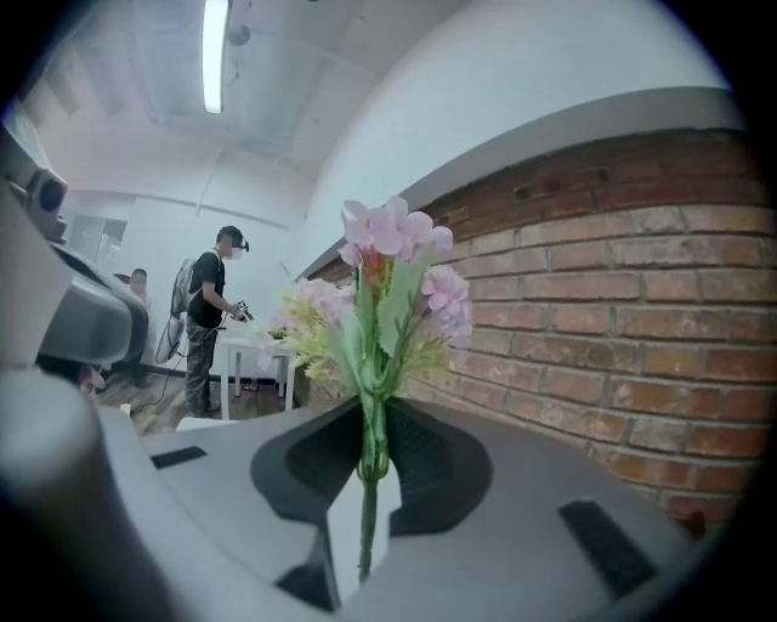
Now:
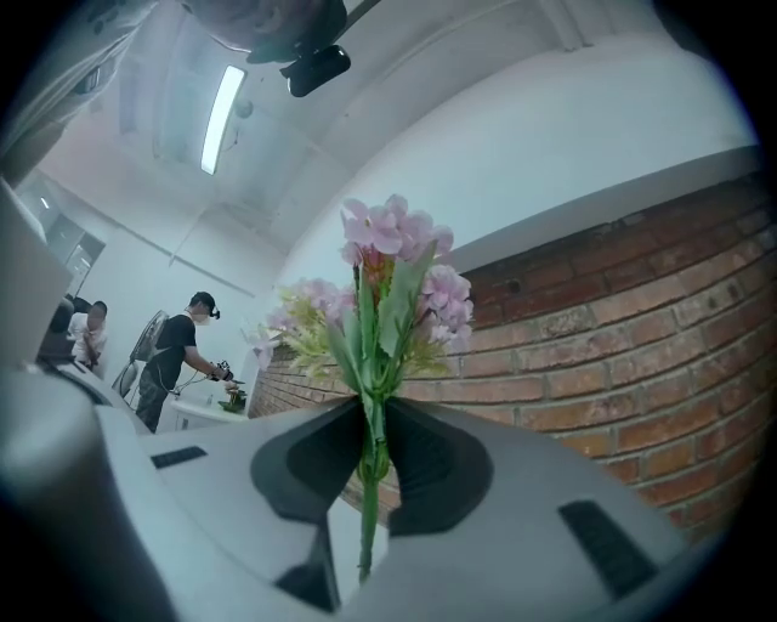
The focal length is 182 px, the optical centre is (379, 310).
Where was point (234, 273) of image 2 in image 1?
[264, 208]
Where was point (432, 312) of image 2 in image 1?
moved
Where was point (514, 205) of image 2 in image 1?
out of view
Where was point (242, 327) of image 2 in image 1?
[281, 260]
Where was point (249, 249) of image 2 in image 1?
[274, 181]
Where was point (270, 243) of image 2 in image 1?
[295, 171]
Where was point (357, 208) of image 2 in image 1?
moved
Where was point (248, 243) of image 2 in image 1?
[272, 175]
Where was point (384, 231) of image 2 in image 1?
moved
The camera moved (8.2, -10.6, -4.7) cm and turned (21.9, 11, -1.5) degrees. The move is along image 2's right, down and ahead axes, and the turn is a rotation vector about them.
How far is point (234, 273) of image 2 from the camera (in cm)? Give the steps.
Same point in image 1: (264, 208)
Lens distortion: too large to triangulate
Depth by eye ~ 207.8 cm
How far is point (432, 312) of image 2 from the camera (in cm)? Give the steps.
Same point in image 1: it moved, so can't triangulate
Depth by eye ~ 10.5 cm
